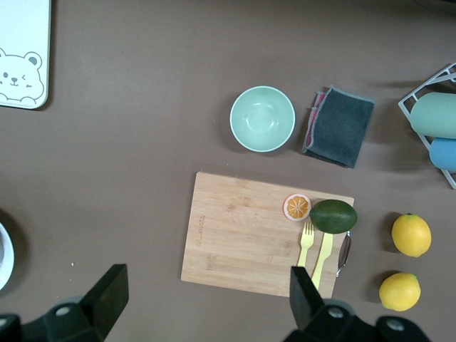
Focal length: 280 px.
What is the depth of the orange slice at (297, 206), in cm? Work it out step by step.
Real span ≈ 5.6 cm
Edges: (297, 194), (297, 221)
Span in pixels = 221 - 194 = 27 px
Depth = focal length · real span / span in pixels = 280 · 5.6 / 27 = 58.1 cm
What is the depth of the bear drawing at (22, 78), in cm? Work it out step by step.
Real span ≈ 8.8 cm
Edges: (22, 57), (22, 102)
Span in pixels = 102 - 57 = 45 px
Depth = focal length · real span / span in pixels = 280 · 8.8 / 45 = 54.8 cm
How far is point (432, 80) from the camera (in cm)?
53.7
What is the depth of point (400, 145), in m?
0.567
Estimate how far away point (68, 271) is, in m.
0.603
